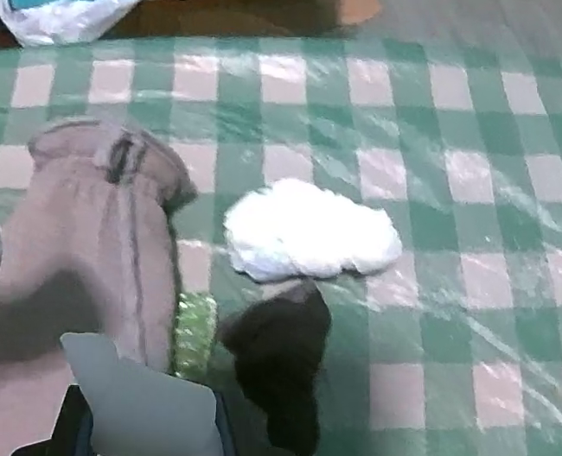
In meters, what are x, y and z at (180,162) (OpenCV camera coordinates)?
(-0.053, -0.035, 0.281)

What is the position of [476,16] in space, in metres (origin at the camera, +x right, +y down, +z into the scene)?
(0.444, -0.454, 1.045)

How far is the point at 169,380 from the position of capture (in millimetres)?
109

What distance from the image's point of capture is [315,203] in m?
0.278

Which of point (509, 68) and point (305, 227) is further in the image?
point (509, 68)

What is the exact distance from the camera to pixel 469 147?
342 mm

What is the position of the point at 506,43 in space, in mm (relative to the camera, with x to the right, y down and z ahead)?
(489, -384, 1008)

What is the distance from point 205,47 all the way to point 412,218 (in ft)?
0.600

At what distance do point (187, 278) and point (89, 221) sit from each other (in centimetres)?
6.9

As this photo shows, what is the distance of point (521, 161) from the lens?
0.337 metres

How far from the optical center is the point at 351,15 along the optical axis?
24.18 inches

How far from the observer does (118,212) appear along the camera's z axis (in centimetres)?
25.5

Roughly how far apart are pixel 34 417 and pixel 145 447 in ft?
0.508

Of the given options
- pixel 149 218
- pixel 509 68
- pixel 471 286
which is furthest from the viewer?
pixel 509 68

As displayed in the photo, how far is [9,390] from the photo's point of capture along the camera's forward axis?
226 mm

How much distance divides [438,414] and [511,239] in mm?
119

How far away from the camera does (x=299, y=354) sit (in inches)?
9.49

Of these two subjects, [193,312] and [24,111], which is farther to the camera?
[24,111]

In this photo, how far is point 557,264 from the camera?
30.3cm

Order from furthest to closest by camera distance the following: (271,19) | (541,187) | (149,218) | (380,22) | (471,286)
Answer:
(380,22) > (271,19) > (541,187) > (471,286) > (149,218)

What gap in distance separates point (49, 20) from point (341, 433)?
0.472 meters

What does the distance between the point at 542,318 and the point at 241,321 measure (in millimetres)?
180

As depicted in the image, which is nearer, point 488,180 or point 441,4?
point 488,180
